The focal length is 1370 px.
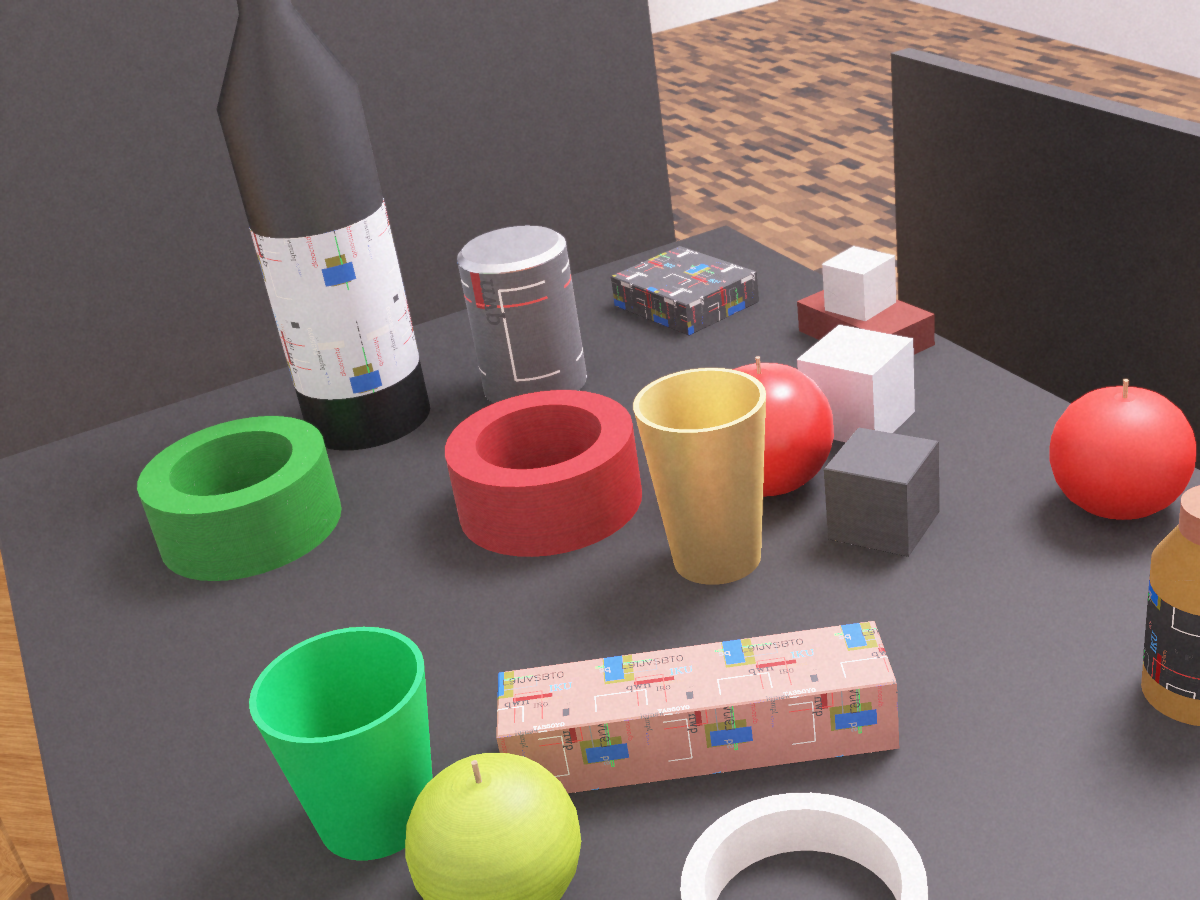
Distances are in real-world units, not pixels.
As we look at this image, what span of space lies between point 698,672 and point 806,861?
9.7 centimetres

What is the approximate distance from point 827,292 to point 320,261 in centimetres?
34.8

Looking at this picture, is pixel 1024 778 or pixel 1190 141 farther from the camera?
pixel 1190 141

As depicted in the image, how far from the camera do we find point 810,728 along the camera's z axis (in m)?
0.61

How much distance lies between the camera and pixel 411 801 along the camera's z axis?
0.60 metres

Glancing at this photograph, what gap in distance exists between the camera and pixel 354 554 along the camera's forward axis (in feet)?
2.69

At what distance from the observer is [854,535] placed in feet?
2.48

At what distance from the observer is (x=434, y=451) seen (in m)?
0.92

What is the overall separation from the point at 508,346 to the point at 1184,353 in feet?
1.65

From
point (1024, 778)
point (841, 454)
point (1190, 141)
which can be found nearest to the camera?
point (1024, 778)

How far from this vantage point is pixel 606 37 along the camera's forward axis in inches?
47.52

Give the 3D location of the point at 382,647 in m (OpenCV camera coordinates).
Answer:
(-0.098, 0.089, 0.617)

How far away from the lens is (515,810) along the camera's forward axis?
533 mm

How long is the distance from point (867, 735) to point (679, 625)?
136 mm

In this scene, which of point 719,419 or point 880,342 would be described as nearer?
point 719,419

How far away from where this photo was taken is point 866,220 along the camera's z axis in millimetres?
3584

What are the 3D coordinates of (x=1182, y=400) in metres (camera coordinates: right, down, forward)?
(0.439, -0.037, 1.033)
